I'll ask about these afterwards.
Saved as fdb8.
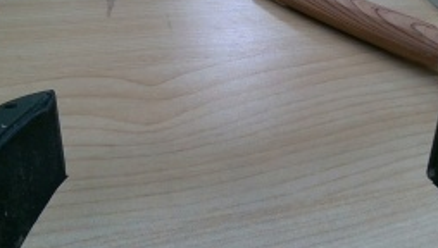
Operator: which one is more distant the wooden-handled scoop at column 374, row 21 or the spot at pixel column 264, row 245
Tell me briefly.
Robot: Looks like the wooden-handled scoop at column 374, row 21.
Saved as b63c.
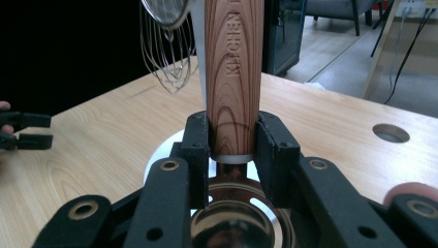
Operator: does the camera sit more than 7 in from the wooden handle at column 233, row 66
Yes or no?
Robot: no
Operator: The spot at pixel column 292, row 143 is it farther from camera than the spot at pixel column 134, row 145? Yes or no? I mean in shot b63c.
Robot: no
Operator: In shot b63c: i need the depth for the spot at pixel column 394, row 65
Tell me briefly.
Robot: Close to 50.4 in.
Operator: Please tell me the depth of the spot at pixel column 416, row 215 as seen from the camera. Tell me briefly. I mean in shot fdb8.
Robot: Maybe 5.4 in.
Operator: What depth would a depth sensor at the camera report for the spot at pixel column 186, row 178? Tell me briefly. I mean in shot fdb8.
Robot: The depth is 5.7 in.
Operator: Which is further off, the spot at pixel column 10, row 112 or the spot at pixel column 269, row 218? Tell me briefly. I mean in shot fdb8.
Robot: It would be the spot at pixel column 269, row 218.
